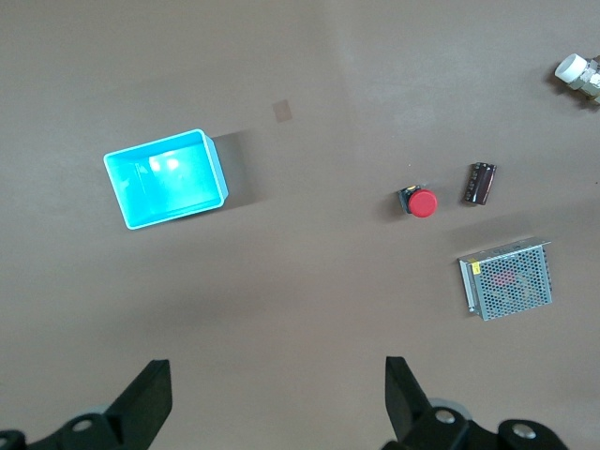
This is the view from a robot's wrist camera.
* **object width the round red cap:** 4.0 cm
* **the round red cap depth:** 49.7 cm
